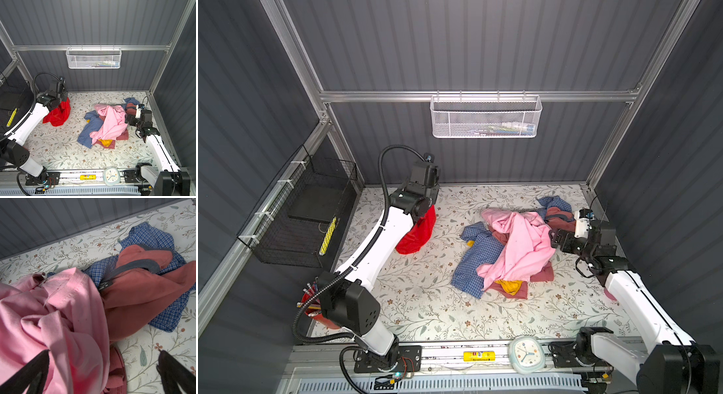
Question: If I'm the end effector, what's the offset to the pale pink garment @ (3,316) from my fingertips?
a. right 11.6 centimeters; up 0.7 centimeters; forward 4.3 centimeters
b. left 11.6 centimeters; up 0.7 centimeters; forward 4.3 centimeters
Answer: b

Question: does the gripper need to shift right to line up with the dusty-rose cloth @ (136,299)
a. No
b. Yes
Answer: b

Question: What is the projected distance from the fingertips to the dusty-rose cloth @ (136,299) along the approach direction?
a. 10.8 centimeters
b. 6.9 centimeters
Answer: a

